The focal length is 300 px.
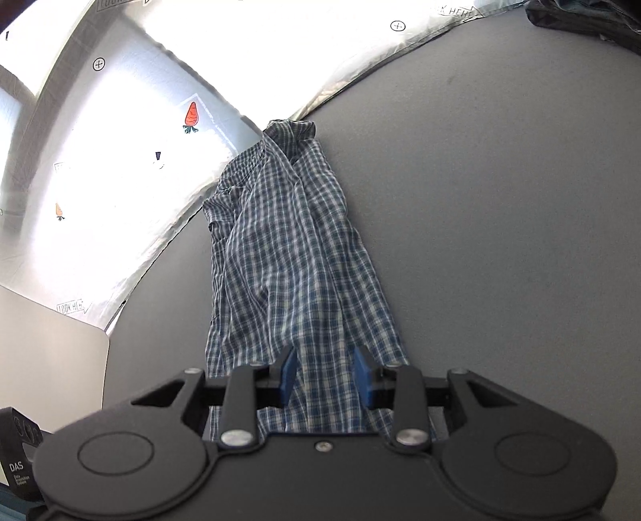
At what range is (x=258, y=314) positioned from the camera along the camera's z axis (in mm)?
310

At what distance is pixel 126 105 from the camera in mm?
420

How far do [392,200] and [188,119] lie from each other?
464 mm

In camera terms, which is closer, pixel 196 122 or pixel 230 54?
pixel 230 54

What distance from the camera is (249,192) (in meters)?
0.429

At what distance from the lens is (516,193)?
0.214 metres

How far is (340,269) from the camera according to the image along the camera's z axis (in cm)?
28.0

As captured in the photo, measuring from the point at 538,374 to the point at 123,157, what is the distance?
76.4 centimetres

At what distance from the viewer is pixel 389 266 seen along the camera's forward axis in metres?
0.265

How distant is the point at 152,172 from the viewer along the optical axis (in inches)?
22.37

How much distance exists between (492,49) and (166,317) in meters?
0.742

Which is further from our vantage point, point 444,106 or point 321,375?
point 444,106

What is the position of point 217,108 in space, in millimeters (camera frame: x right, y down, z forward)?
(-215, -333, 490)

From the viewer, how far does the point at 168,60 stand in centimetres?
37.9

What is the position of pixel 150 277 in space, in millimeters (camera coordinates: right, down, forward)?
(-469, -4, 697)

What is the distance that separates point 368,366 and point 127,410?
0.080 metres

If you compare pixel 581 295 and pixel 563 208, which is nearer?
pixel 581 295
